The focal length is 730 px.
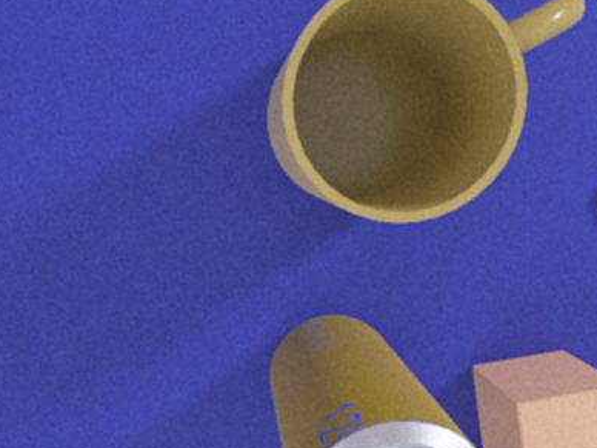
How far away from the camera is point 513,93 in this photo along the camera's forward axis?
227 mm

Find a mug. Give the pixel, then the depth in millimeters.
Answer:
(406, 94), 303 millimeters

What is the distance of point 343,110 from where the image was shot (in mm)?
301

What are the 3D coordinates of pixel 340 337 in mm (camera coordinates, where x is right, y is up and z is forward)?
(15, -42, 268)

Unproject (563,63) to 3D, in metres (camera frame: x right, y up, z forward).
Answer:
(0.106, 0.064, 0.312)

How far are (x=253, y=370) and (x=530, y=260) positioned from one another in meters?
0.126

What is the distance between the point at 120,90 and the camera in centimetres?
29.5

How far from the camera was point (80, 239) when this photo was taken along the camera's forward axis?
299 mm

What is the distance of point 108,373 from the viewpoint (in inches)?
12.01

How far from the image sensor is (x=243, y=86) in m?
0.300

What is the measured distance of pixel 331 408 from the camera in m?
0.204

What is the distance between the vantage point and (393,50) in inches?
11.83
